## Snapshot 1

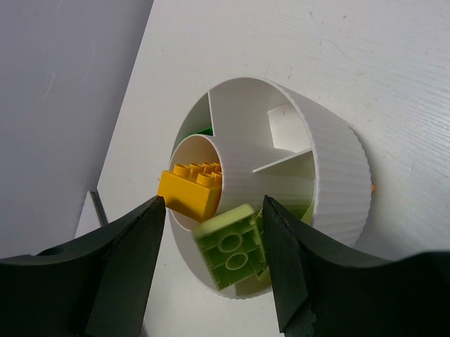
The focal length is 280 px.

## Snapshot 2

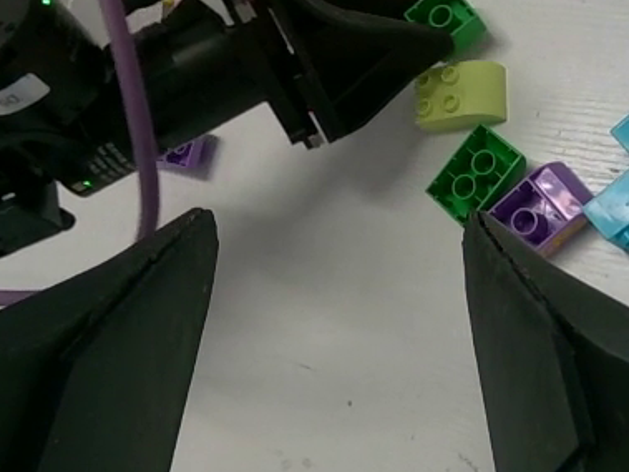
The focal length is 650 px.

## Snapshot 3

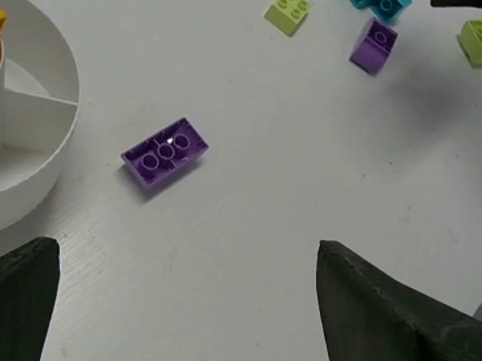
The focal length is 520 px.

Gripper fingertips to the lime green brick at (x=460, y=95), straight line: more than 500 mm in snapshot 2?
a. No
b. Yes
a. No
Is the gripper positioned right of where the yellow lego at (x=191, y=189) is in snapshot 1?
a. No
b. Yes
b. Yes
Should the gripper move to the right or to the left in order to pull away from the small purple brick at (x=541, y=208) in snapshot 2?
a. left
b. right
a. left
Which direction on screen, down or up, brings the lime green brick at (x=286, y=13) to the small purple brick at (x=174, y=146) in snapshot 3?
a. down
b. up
a. down
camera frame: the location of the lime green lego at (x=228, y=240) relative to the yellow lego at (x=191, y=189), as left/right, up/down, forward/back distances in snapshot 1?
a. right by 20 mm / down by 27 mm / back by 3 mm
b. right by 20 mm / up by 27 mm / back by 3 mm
a. right by 20 mm / down by 27 mm / back by 3 mm
